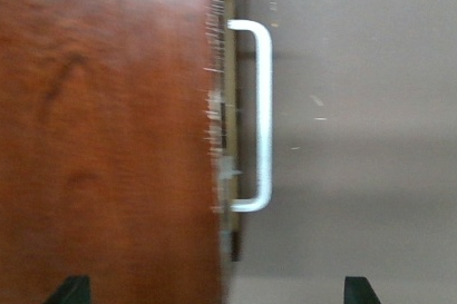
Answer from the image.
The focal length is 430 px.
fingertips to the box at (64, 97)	213 mm
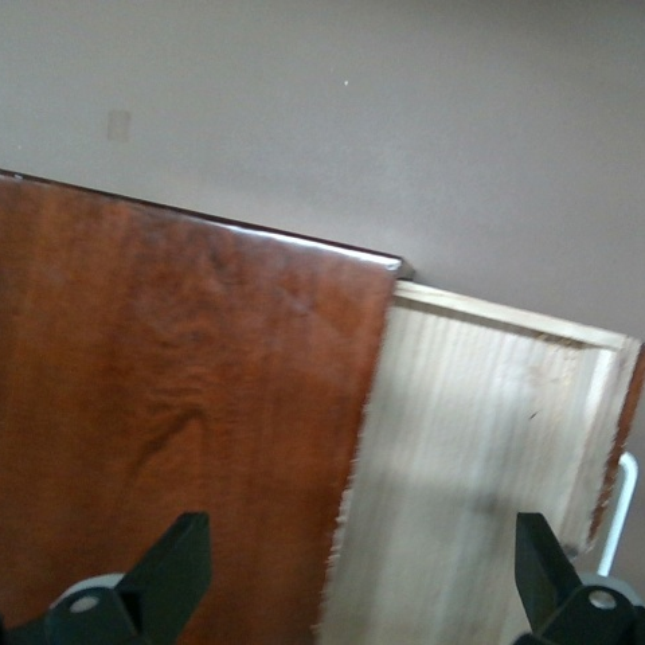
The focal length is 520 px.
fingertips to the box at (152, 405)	203 mm
